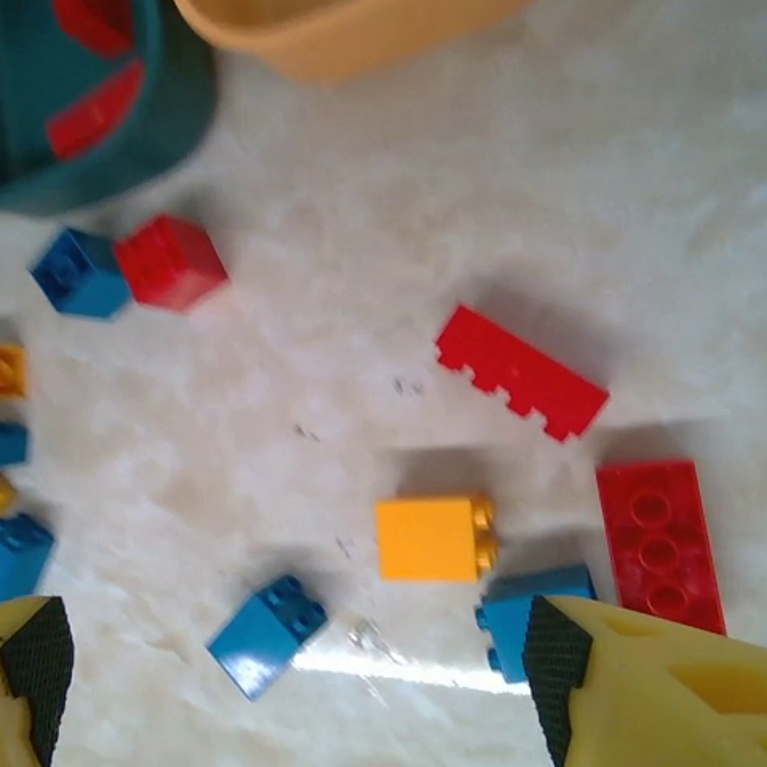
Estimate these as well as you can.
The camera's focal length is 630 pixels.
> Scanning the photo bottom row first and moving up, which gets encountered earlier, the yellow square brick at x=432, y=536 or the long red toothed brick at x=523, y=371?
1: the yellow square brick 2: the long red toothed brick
1
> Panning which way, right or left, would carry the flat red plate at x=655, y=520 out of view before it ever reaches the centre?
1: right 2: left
2
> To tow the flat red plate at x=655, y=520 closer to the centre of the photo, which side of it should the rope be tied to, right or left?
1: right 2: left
2
